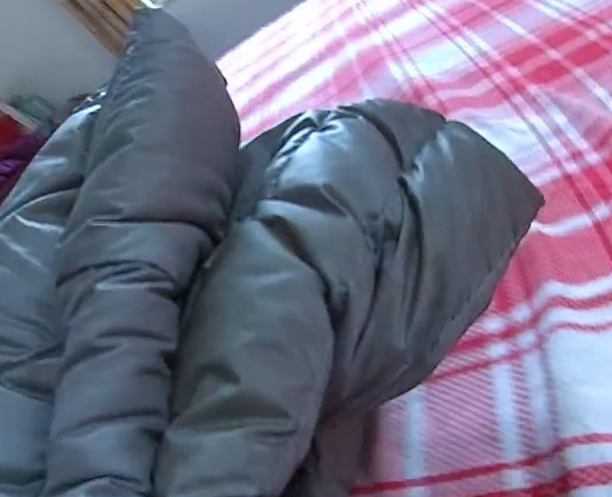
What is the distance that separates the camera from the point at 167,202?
0.355ft

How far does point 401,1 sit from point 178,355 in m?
0.67

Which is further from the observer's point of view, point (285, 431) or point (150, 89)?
point (150, 89)

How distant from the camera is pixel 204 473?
0.07 meters

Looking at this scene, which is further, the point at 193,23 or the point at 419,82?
the point at 193,23

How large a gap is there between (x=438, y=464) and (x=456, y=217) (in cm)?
8.5

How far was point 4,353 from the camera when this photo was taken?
100 mm

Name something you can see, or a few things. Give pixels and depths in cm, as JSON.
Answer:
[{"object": "jacket", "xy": [106, 275], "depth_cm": 9.8}]

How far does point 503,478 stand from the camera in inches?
5.32

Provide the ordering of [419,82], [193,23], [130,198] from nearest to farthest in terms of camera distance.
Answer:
[130,198]
[419,82]
[193,23]

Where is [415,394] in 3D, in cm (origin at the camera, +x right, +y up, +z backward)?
(4.5, -5.5, -18.2)

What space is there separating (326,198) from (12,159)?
1.97m

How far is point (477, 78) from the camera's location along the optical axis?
1.128 feet

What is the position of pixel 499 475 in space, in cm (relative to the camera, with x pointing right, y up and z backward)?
(6.7, -6.8, -13.7)

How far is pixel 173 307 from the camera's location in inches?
3.89

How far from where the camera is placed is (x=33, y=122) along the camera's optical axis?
2164 millimetres

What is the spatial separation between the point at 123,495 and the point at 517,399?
138 millimetres

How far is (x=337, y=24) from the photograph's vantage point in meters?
0.75
